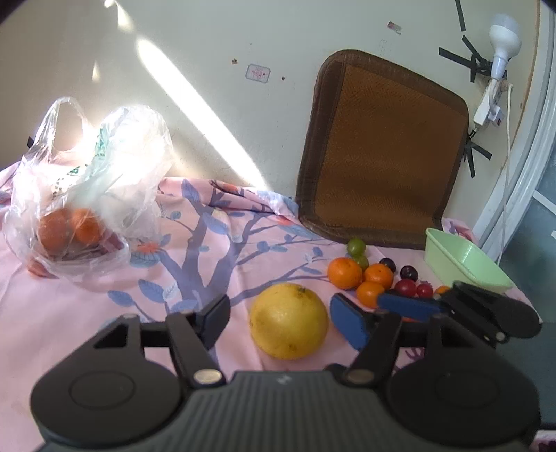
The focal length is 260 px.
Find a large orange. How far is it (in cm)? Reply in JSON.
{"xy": [344, 272], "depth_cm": 29.1}
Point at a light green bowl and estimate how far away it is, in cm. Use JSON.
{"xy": [454, 259], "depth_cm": 34.5}
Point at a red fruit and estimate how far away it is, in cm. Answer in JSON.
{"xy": [406, 288], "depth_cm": 30.3}
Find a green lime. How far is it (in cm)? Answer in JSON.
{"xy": [356, 245], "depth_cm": 37.2}
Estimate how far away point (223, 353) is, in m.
0.187
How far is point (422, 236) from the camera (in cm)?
51.4
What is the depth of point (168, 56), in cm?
27.5
